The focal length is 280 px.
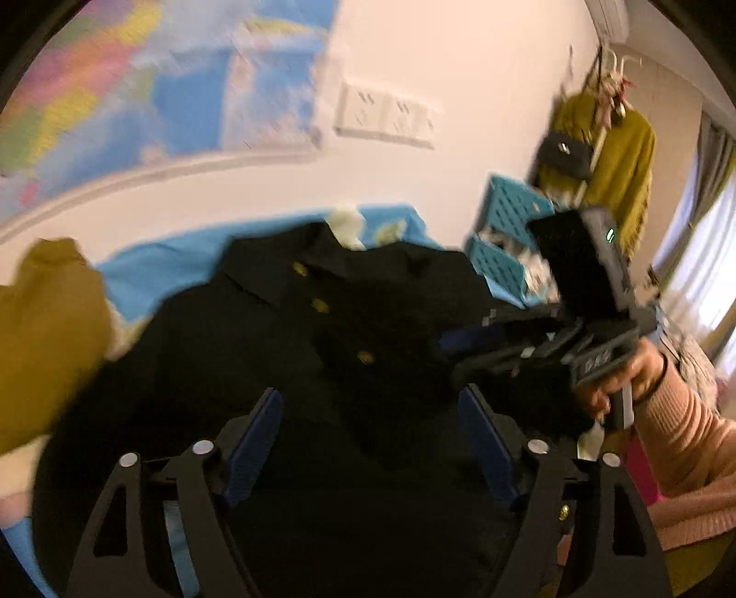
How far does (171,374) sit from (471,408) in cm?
23.5

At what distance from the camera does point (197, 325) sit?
24.7 cm

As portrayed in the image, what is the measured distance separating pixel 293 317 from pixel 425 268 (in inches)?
7.97

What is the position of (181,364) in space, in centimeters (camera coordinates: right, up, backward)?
(-16.7, -4.4, -21.1)

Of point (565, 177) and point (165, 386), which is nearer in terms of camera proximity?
point (165, 386)

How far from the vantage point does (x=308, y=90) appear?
29.5 centimetres

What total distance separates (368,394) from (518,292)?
30.68 inches

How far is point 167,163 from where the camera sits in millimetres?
245

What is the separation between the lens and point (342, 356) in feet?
0.88

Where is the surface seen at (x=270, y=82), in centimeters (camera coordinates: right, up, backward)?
(-12.7, 30.0, -25.6)

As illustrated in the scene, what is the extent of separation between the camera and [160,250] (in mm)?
299

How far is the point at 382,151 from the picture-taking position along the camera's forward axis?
0.45 metres

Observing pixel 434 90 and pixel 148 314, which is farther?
pixel 434 90

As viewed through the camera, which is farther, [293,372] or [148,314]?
[148,314]

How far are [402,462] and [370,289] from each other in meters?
0.21

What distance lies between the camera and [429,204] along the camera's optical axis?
641 mm

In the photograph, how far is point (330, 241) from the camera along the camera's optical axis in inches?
16.21
